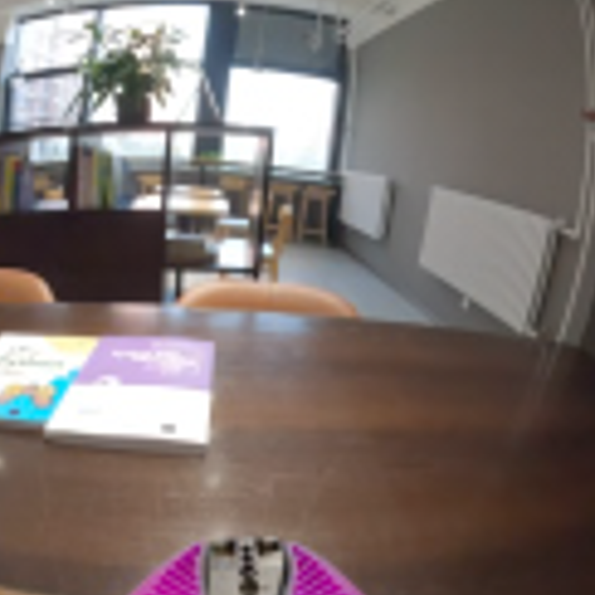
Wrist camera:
[request] Please tell me the depth of the surface at column 392, row 99 as seen from the camera.
[reply] 442cm
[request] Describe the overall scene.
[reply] The view looks across a wooden tabletop towards a bright room with large windows and a grey wall. Two books lie on the left of the table, with chairs tucked in on the far side. Behind them is a dark shelf unit topped by a leafy plant, with more seating further back.
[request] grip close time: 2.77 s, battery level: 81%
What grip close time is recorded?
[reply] The recorded grip close time is 2.77 s.
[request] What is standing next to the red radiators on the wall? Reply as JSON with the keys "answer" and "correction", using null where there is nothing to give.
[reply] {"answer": null, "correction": "The radiators on the wall are white, not red."}
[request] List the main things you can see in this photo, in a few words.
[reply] Table, books, chairs, shelf, potted plant, radiators, windows, gripper
[request] distance from camera to the surface at column 260, row 90?
[reply] 568cm
[request] From the dark brown table at column 377, row 446, how far is the surface at column 529, row 173?
[reply] 262cm
[request] Find the depth of the dark brown table at column 377, row 446.
[reply] 51cm
